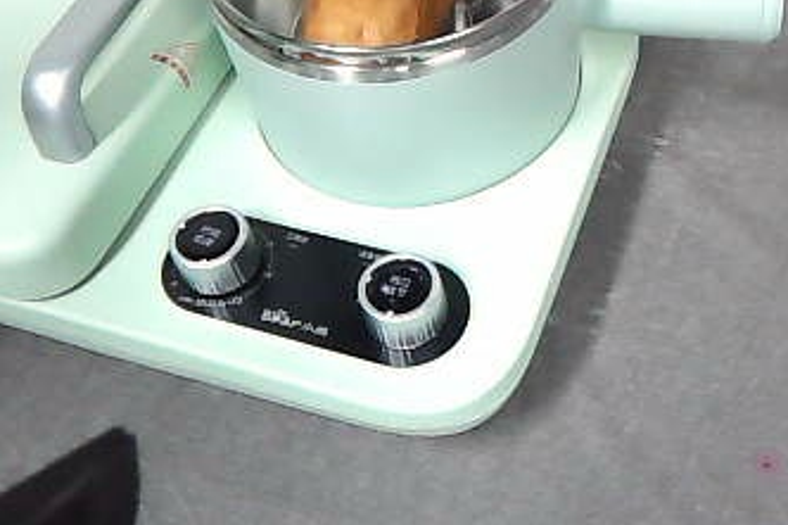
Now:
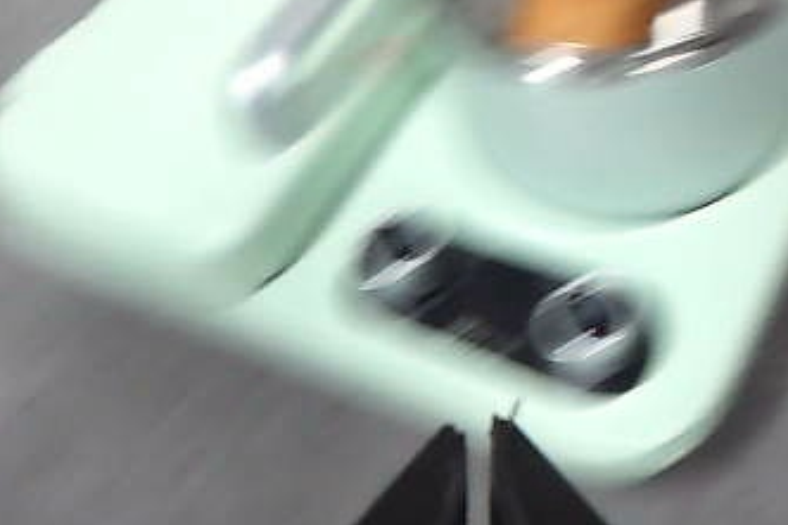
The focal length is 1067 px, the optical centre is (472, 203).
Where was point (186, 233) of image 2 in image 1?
out of view
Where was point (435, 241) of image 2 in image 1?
[248, 231]
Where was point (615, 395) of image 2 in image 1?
[434, 357]
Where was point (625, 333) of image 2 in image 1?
[437, 303]
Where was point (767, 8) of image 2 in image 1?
[532, 2]
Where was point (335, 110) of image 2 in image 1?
[135, 116]
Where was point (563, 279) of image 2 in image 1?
[374, 258]
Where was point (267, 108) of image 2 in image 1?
[60, 116]
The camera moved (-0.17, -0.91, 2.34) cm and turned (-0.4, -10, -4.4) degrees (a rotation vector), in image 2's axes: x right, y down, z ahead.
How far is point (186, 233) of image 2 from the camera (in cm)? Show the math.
Match in image 1: out of view, so can't triangulate
Depth by eye ≈ 42.8 cm
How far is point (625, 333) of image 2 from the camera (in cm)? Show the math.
Match in image 1: (437, 303)
Lens distortion: small
With the camera's turn undone = (437, 303) rotated by (0.4, 10, 4.4) degrees = (617, 301)
Disparity in y = 301 − 333 = -32 px
Pixels from centre = 301 − 203 = 98 px
Depth = (focal length × move down − pixels from centre × move ahead) ÷ disparity = (1067 × (-0.91) − 98 × 2.34) ÷ (-32) = (-970.97 − 229.32) ÷ (-32) = -1200.29 ÷ (-32) = 37.5 cm
